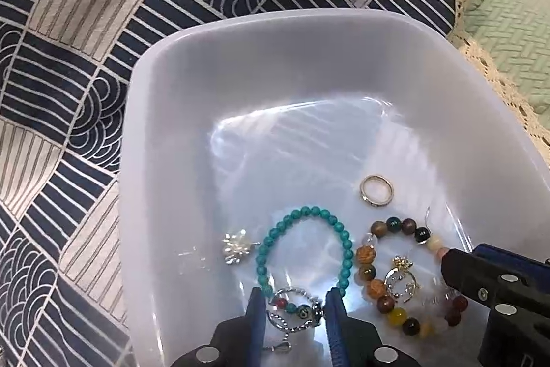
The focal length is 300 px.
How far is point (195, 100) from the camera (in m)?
0.183
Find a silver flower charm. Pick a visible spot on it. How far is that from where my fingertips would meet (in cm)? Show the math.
Where the fingertips would meet: at (288, 301), depth ≈ 13.1 cm
Silver flower charm: at (237, 244), depth ≈ 16.9 cm
Ahead = object depth − fingertip depth = 16.9 − 13.1 = 3.8 cm
Right of the fingertips ≈ -2.9 cm
Down from the fingertips ≈ -2.2 cm
Total distance = √(ahead² + right² + down²) = √(3.8² + (-2.9)² + (-2.2)²) = 5.3 cm
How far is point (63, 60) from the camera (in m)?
0.147
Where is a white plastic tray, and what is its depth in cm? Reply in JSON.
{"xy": [256, 118], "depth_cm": 21.2}
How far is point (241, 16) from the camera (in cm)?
16.5
